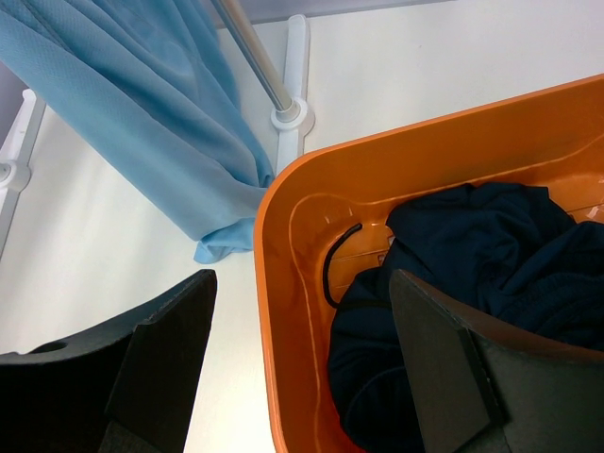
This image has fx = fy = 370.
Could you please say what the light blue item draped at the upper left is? It is a piece of light blue fabric, possibly a garment.
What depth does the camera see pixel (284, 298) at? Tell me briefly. Somewhere near 0.311 m.
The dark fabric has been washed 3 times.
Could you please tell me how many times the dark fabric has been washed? 3 times
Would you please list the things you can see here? Bin, dark fabric, blue cloth, rack with a metal pole, white surface, thin black strip, gripper fingers
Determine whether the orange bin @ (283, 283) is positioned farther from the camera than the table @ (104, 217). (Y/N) N
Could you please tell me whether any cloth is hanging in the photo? Yes, there is.
